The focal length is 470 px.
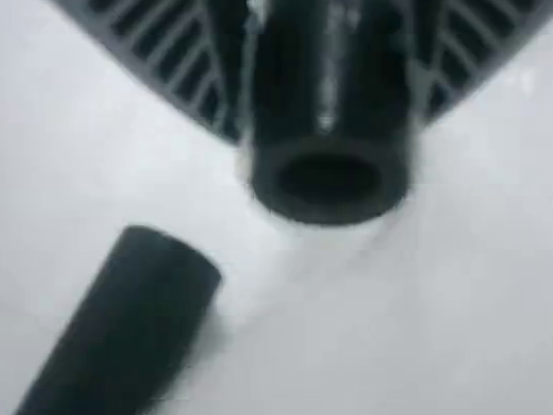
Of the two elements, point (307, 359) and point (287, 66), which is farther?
point (307, 359)

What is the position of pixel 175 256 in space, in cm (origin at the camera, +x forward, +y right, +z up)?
(17.1, -3.7, -1.8)

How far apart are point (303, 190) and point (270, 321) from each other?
8.9 cm

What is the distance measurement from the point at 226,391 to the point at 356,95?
159mm

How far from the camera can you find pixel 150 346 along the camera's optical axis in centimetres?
17.3

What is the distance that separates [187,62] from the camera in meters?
0.111

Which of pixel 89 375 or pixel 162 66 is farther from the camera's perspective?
pixel 89 375

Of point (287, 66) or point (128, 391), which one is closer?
point (287, 66)

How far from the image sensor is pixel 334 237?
17.3 centimetres

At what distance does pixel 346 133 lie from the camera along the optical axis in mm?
106

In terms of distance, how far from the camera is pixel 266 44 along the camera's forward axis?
4.63 inches

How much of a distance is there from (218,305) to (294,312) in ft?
0.103

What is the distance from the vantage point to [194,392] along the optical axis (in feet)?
0.718

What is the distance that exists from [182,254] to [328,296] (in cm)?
5.9

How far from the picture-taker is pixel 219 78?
11.8 cm

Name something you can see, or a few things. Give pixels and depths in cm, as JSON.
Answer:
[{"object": "spare sleeve", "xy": [112, 342], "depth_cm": 16.9}, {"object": "held sleeve", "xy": [329, 123], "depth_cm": 10.7}]

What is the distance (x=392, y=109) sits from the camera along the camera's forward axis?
0.110 metres

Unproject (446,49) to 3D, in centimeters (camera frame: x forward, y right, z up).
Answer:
(10.3, 3.7, 3.5)
